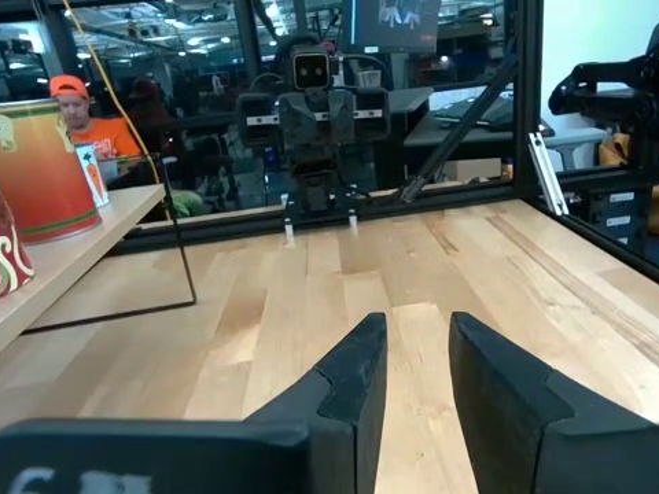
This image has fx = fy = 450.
From the end effector fingertips to the orange can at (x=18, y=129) it is 13.3 in.
